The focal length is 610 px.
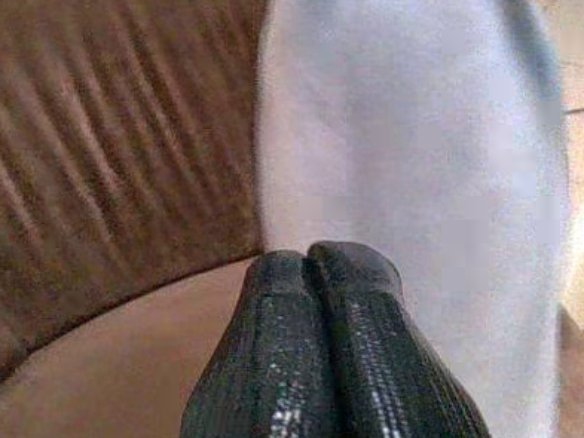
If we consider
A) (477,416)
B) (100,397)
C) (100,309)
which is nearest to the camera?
(477,416)

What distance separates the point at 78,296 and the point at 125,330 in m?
0.067

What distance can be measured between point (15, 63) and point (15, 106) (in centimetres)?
4.4

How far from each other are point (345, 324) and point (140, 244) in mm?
643

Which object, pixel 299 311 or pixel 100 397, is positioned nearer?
pixel 299 311

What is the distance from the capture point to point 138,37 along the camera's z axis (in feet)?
2.092

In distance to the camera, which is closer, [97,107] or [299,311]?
[299,311]

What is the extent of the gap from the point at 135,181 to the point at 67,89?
12.0 centimetres

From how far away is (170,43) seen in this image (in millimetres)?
646

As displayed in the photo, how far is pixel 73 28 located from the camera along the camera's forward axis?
2.026 ft

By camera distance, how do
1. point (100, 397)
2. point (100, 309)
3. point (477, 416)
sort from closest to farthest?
1. point (477, 416)
2. point (100, 397)
3. point (100, 309)

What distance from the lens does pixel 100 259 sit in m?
0.669

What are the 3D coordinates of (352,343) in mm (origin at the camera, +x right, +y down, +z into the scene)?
(7, 14, 68)

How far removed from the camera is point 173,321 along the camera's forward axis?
2.210 feet

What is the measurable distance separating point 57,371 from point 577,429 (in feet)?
1.689

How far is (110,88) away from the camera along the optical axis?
632 mm

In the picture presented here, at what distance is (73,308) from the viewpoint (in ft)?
2.218

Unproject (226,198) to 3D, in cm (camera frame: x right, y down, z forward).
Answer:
(-7.7, -2.4, 70.7)

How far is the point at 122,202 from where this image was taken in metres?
0.660

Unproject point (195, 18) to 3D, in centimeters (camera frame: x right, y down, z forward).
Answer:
(-10.5, -21.6, 64.8)

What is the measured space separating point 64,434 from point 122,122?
0.321 metres

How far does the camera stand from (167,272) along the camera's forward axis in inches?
28.28

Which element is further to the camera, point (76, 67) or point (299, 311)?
point (76, 67)
